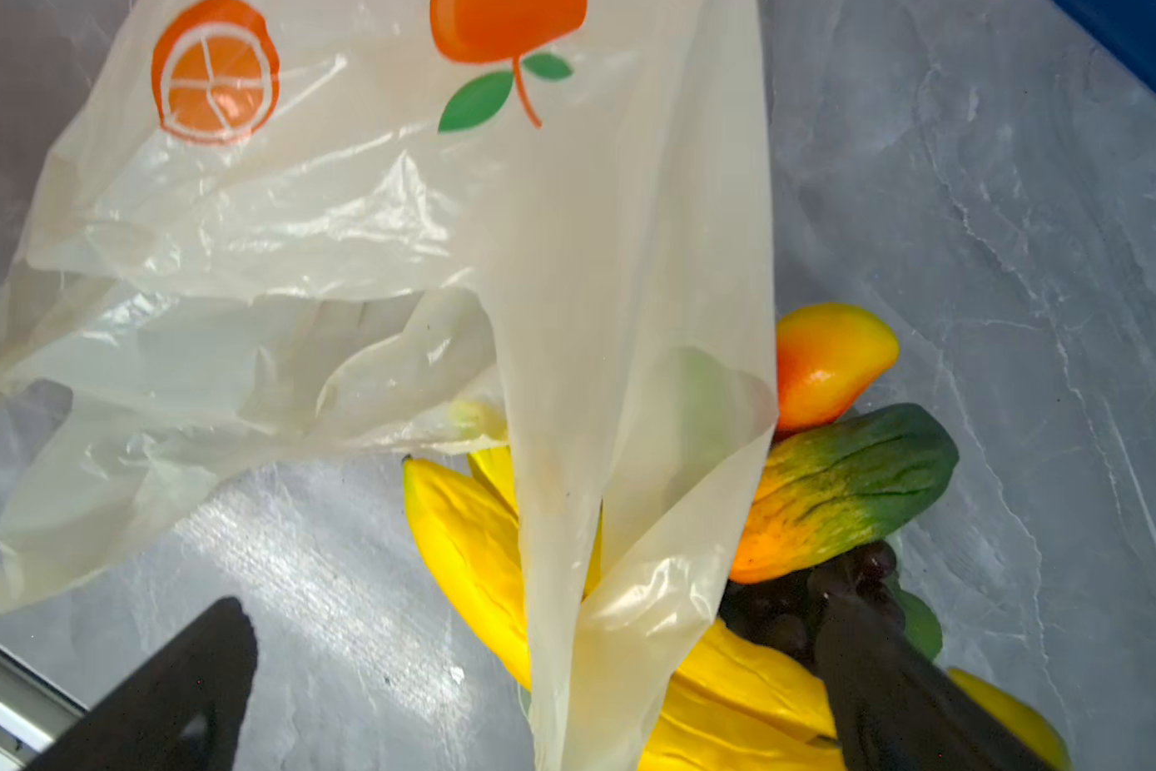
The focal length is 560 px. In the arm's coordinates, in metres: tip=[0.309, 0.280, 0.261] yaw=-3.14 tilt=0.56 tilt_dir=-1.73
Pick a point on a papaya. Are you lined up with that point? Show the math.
Papaya: at (854, 476)
Going straight down, the gripper lands at: (504, 470)
Offset right in the image ≈ 0.155 m
Offset up in the image ≈ -0.006 m
Image right, in the arm's axes = (cos(yaw), sin(yaw)) = (cos(-3.14), sin(-3.14)) = (-1.000, -0.002)
Image up, in the arm's axes = (-sin(yaw), cos(yaw)) = (0.002, -1.000)
Move = offset right × image right + offset up × image up = 0.155 × (-1.000, -0.002) + (-0.006) × (0.002, -1.000) = (-0.155, 0.006) m
Goal = tip + move = (0.309, 0.280) + (-0.155, 0.006) = (0.154, 0.286) m
Length of the move = √((-0.155)² + 0.006²) = 0.155 m
Lined up (within 0.02 m)? 0.155 ≥ 0.02, so no
